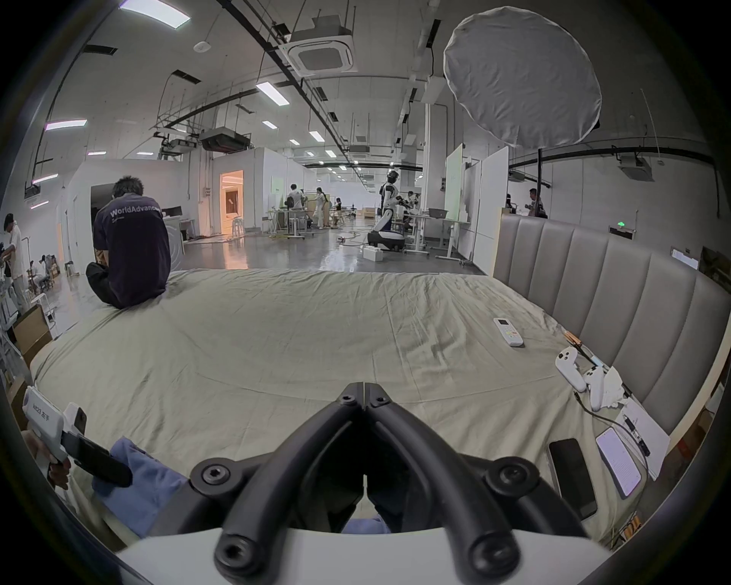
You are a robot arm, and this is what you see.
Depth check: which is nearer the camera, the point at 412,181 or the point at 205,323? The point at 205,323
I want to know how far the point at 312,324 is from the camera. 0.57 m
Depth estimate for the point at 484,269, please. 2.79 m
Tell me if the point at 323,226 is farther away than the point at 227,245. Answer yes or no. Yes
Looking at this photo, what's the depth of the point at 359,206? 6.69 m
